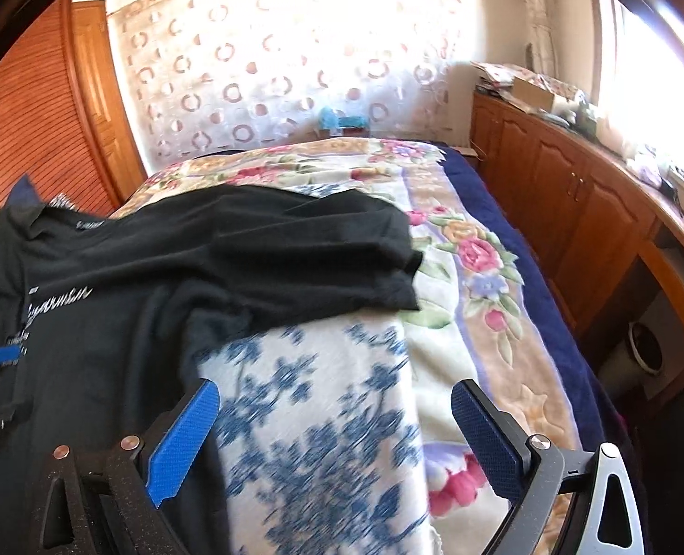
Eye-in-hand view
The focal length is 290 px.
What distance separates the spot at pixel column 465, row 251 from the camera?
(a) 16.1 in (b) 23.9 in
b
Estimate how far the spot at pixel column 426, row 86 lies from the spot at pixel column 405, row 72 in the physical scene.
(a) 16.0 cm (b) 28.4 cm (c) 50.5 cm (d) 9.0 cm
a
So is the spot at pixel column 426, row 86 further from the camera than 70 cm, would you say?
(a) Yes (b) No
a
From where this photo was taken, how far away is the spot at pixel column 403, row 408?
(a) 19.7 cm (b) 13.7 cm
b
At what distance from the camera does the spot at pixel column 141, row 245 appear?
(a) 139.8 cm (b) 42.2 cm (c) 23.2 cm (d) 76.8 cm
c
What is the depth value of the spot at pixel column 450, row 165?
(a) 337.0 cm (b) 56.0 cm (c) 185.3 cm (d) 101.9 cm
d
